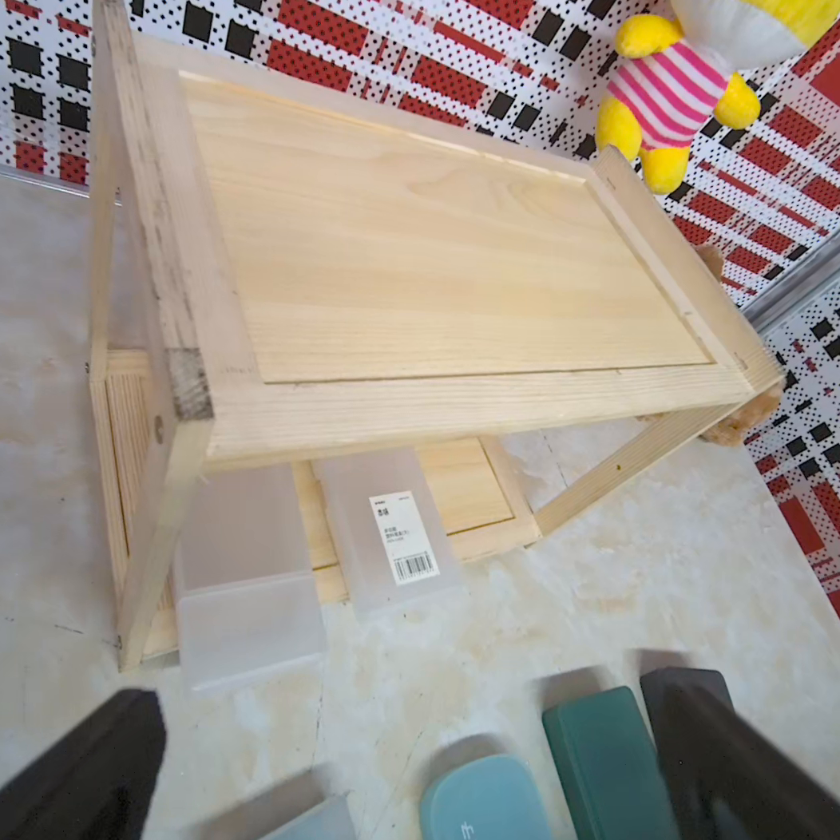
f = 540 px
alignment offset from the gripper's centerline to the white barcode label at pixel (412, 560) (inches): 0.1 right, 5.7 down
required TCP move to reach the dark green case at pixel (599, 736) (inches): 5.1 right, 10.4 down, 6.7 forward
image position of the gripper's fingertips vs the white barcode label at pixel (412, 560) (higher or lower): lower
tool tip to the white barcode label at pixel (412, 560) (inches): 9.8
